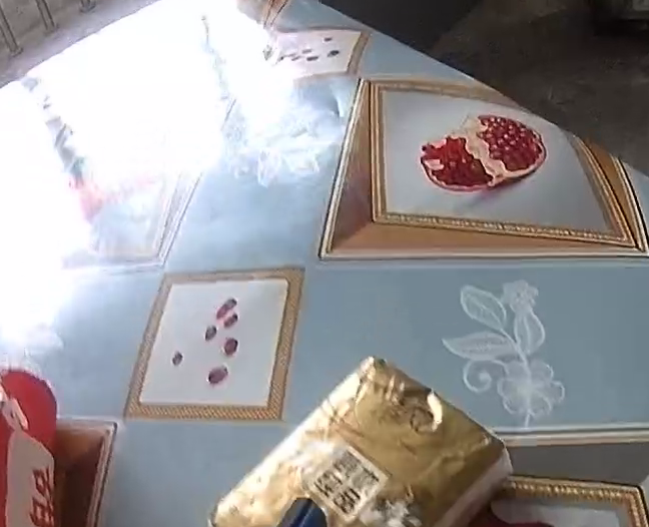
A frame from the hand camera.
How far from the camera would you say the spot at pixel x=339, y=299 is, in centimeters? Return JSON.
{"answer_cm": 24.2}
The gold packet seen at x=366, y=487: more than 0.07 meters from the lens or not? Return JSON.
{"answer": true}
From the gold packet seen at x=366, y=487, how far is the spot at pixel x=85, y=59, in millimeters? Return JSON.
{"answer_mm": 438}
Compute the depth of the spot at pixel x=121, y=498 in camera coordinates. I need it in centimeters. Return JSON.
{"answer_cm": 20.9}
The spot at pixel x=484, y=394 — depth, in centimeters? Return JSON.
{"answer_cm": 20.0}
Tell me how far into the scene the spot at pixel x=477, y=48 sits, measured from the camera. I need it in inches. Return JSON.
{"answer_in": 48.1}
